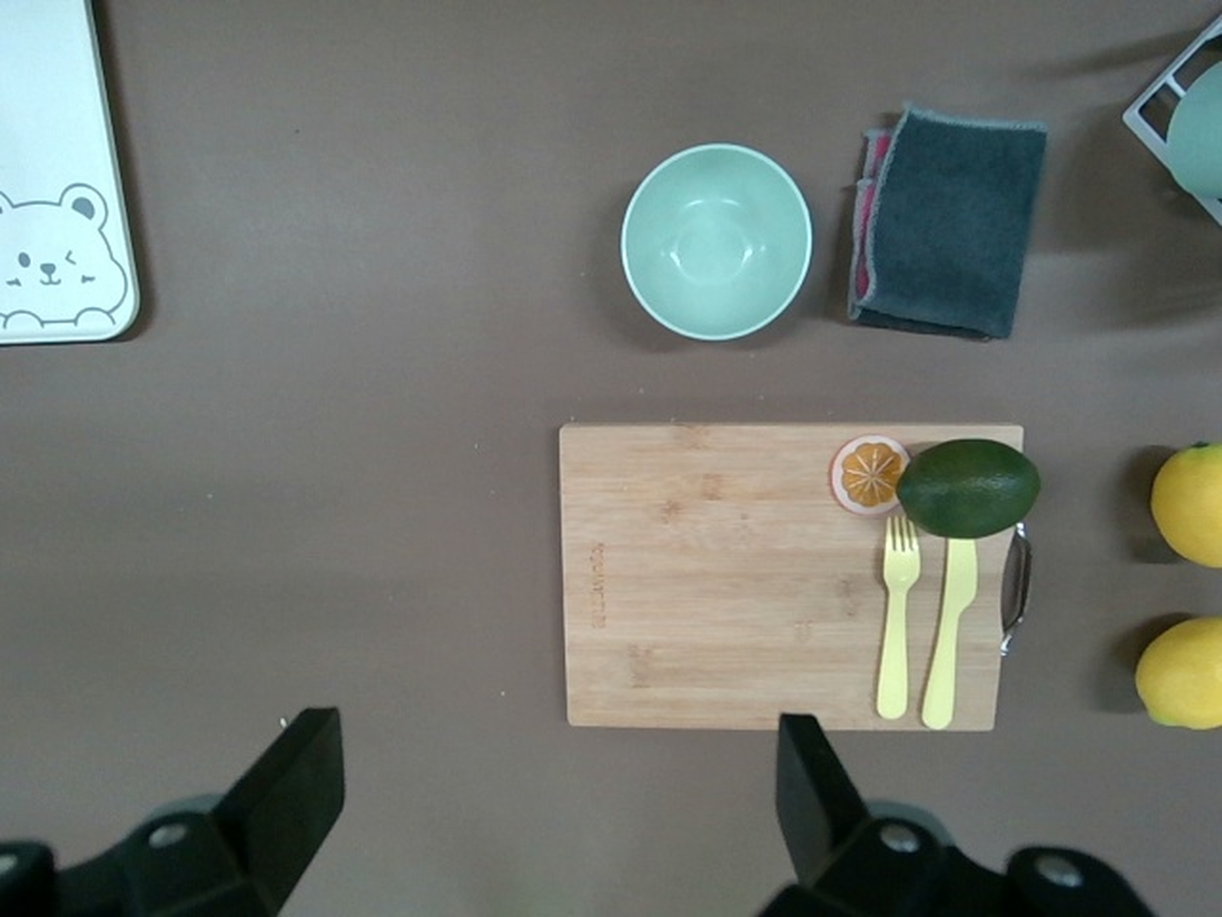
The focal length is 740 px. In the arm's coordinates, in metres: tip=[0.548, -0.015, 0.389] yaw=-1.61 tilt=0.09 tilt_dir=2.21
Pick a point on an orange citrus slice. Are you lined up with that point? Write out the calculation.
Orange citrus slice: at (867, 467)
Spot straight below the gripper: (630, 455)
Offset right in the picture ≈ 0.168 m
Offset up in the picture ≈ -0.008 m
Picture right, in the arm's axes = (cos(yaw), sin(yaw)) = (cos(-1.61), sin(-1.61)) = (-0.039, -0.999)
Picture up, in the arm's axes = (-sin(yaw), cos(yaw)) = (0.999, -0.039)
Move = offset right × picture right + offset up × picture up = 0.168 × (-0.039, -0.999) + (-0.008) × (0.999, -0.039) = (-0.015, -0.168) m
New position = tip + move = (0.548, -0.015) + (-0.015, -0.168) = (0.533, -0.183) m
Distance to move = √((-0.015)² + (-0.168)²) = 0.169 m
Lined up (within 0.02 m)? 0.169 ≥ 0.02, so no
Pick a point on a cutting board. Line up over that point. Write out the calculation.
Cutting board: at (728, 597)
Spot straight below the gripper: (630, 455)
Offset right in the picture ≈ 0.072 m
Offset up in the picture ≈ -0.107 m
Picture right, in the arm's axes = (cos(yaw), sin(yaw)) = (cos(-1.61), sin(-1.61)) = (-0.039, -0.999)
Picture up, in the arm's axes = (-sin(yaw), cos(yaw)) = (0.999, -0.039)
Move = offset right × picture right + offset up × picture up = 0.072 × (-0.039, -0.999) + (-0.107) × (0.999, -0.039) = (-0.110, -0.068) m
New position = tip + move = (0.548, -0.015) + (-0.110, -0.068) = (0.438, -0.083) m
Distance to move = √((-0.110)² + (-0.068)²) = 0.129 m
Already lined up (within 0.02 m)? 0.129 ≥ 0.02, so no
